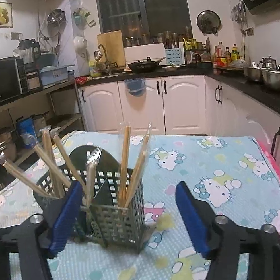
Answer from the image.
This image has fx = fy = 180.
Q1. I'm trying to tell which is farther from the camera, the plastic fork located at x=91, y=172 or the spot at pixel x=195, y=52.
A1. Looks like the spot at pixel x=195, y=52.

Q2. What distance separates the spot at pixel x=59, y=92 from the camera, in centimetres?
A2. Depth: 170.3 cm.

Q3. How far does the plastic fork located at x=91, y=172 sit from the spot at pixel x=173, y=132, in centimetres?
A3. 162.0 cm

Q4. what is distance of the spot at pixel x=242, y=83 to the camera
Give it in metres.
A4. Looks like 0.674 m.

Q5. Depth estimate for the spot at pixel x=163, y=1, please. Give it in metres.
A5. 1.703 m.

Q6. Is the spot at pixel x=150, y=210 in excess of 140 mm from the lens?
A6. Yes

